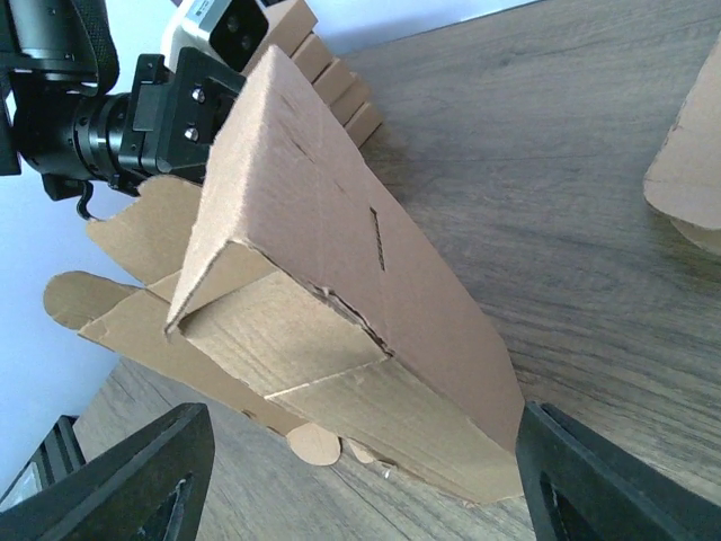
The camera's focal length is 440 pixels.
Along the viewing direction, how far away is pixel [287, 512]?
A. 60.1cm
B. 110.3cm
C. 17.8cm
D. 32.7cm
D
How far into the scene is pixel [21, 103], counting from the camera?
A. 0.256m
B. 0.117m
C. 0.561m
A
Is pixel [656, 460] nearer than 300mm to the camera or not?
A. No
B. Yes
B
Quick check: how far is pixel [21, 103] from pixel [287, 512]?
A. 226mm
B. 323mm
B
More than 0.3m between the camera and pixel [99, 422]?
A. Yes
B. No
A
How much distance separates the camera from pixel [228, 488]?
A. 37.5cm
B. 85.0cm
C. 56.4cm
A
